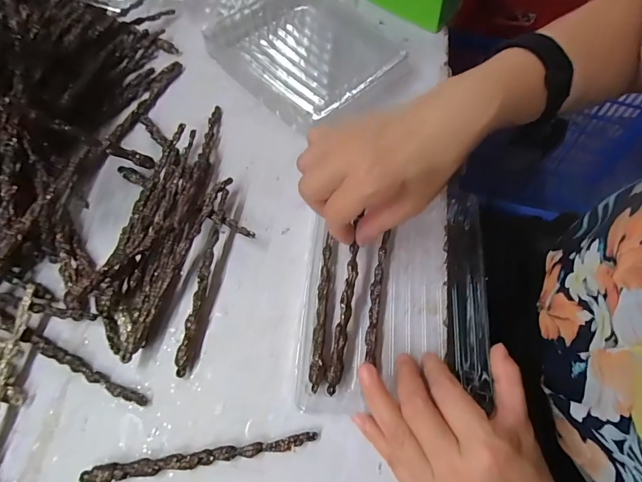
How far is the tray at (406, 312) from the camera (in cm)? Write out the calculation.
Endpoints: (476, 199), (478, 403)
Physical size ≈ 16.5 cm
Apparent size = √((478 - 476)² + (403 - 199)²) = 204 px
Focal length ≈ 390 px
Distance from the camera = focal length × physical size / apparent size = 390 × 16.5 / 204 = 31.5 cm
